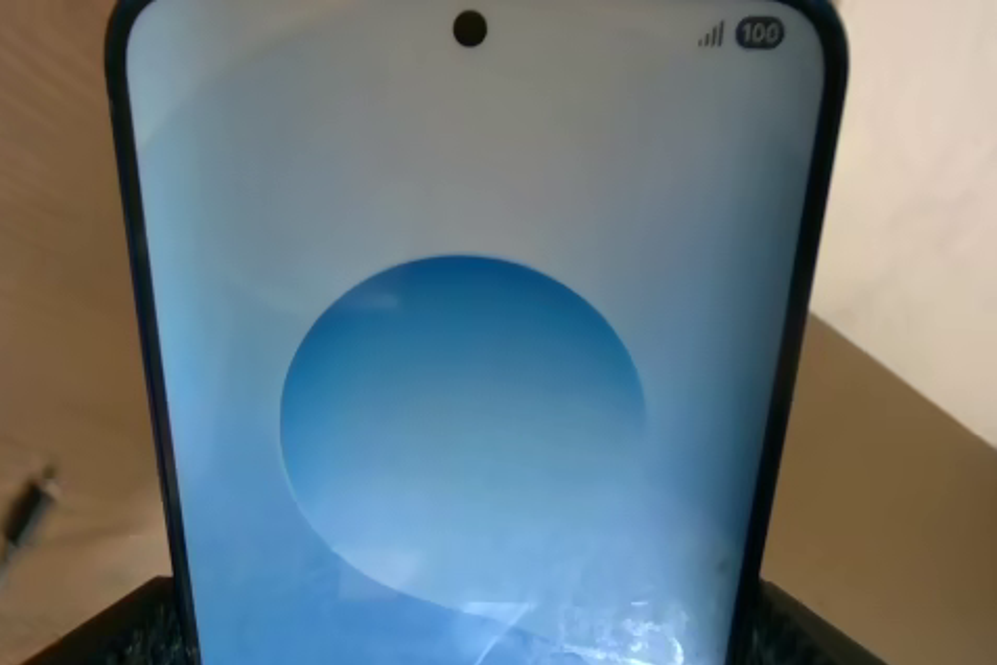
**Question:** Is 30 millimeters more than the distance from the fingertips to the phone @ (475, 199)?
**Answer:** no

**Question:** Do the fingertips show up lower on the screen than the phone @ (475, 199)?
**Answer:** yes

